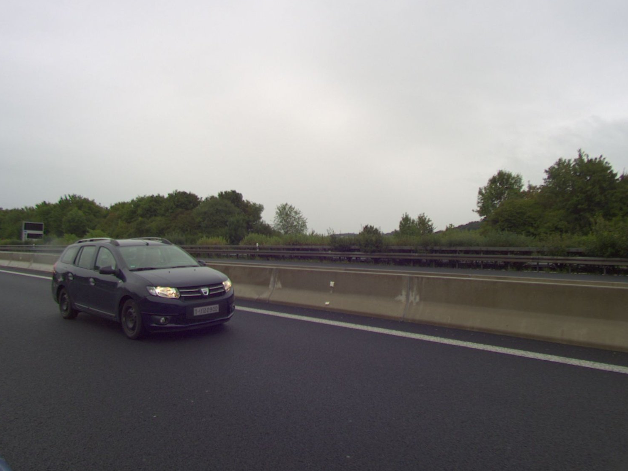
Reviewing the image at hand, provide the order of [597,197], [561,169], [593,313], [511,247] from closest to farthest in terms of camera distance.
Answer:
[593,313] < [511,247] < [597,197] < [561,169]

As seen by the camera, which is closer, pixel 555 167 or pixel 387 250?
pixel 387 250

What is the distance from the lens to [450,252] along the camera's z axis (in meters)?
25.3

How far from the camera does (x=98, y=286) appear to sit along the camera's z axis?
7.02 meters

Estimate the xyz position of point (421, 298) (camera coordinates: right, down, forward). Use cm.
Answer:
(193, 109, 761)

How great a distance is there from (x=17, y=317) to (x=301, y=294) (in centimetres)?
572

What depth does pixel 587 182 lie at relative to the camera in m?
41.5

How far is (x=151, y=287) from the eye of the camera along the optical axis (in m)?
7.09

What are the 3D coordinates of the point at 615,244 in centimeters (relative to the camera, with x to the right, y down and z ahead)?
(1295, 36, 1832)

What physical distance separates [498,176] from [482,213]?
5.01 m

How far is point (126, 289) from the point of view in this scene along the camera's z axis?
22.0 feet

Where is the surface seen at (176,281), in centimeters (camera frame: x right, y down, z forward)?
(-245, 79, 748)

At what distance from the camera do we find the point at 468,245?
22.9 meters

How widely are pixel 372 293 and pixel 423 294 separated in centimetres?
106

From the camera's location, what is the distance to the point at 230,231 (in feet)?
253

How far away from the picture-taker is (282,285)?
9815mm

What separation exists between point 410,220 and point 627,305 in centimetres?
4941

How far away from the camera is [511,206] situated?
4434cm

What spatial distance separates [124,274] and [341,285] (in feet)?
13.6

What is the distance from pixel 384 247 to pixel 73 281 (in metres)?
20.3

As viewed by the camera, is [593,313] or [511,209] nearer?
[593,313]

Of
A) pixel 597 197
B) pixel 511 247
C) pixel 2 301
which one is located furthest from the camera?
pixel 597 197

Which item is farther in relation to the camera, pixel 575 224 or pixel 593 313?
pixel 575 224
